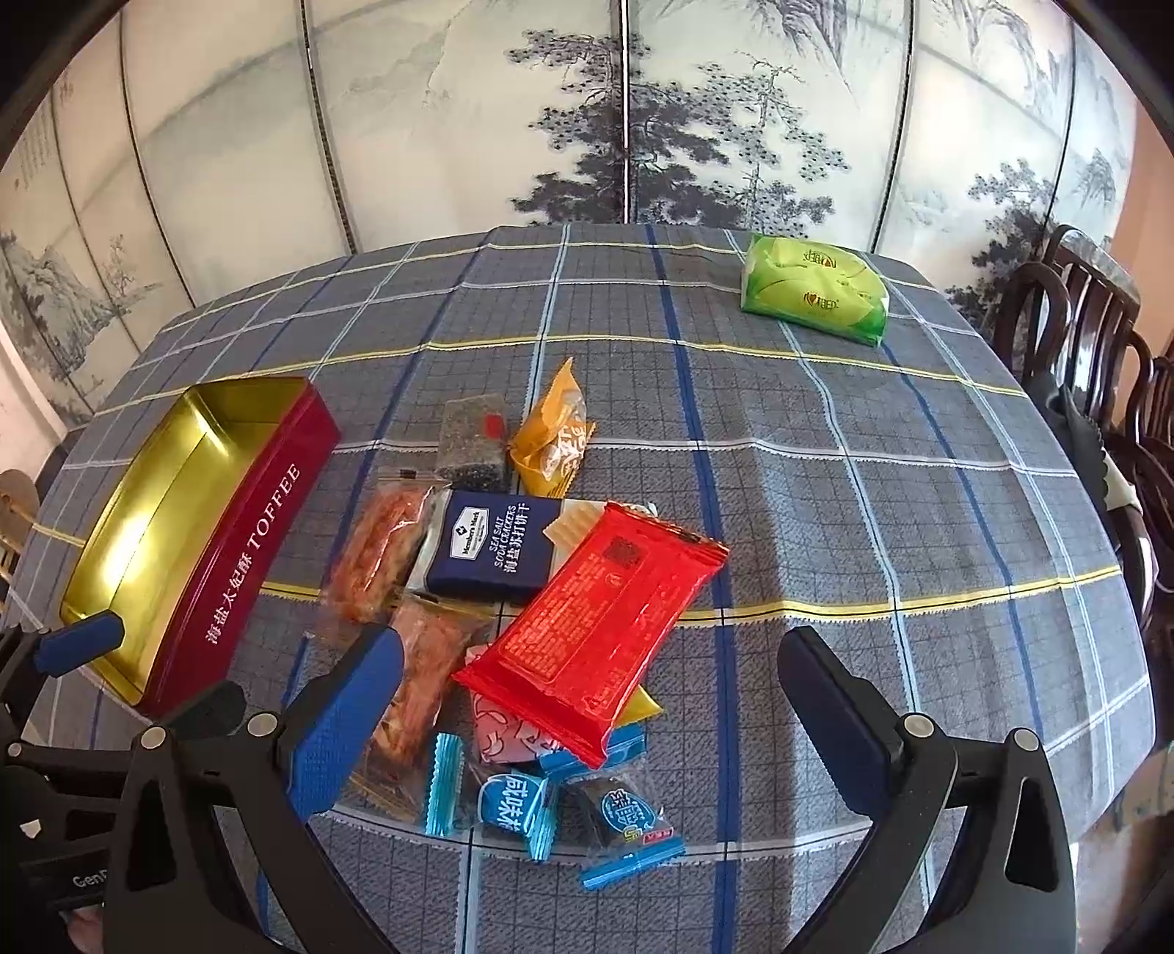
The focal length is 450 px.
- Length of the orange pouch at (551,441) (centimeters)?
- 7 cm.
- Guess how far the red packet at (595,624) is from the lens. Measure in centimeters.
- Looks like 17 cm.
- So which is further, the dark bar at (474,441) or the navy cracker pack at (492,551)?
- Looks like the dark bar.
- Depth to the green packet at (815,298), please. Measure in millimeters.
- I'd say 322 mm.
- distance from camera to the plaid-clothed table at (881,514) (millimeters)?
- 232 mm, roughly.
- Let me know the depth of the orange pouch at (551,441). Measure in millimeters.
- It's about 234 mm away.
